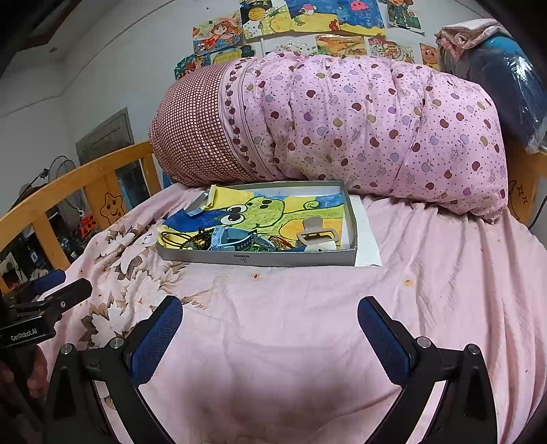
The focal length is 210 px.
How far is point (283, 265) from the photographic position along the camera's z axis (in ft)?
0.988

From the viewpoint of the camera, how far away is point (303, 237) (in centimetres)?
30.3

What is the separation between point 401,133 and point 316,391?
43.0 cm

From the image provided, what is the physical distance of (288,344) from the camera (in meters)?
0.199

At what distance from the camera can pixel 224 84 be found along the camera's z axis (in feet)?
1.346

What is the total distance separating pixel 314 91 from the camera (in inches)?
13.73

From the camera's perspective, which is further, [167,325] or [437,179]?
[437,179]

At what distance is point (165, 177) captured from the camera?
1.258 m

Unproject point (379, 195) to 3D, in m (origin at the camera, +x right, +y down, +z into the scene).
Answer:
(0.259, -0.101, 0.444)

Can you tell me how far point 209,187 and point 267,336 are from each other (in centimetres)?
57.0

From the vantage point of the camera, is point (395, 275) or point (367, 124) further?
point (367, 124)

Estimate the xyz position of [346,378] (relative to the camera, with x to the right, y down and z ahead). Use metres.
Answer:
(0.070, 0.130, 0.154)

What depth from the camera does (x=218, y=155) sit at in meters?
0.505

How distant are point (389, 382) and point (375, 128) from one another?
0.406 metres

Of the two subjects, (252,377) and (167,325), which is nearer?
(167,325)

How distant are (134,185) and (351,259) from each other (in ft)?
5.699

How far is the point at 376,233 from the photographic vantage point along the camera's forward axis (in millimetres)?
340

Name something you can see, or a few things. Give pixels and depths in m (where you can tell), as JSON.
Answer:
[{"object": "rolled pink apple-print quilt", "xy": [359, 130], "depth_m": 0.350}, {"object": "pale blue watch-like band", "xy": [232, 239]}]
